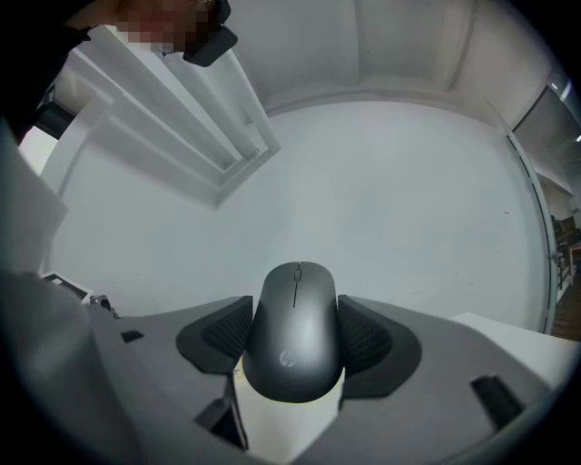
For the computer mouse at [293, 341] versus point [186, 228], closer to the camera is the computer mouse at [293, 341].
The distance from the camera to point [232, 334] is 0.061 metres.
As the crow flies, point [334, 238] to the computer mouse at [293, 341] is 0.662 metres.
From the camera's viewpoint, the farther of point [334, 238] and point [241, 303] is point [334, 238].
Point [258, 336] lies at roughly 0.071 metres from the camera.
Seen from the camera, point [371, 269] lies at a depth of 0.607 metres.
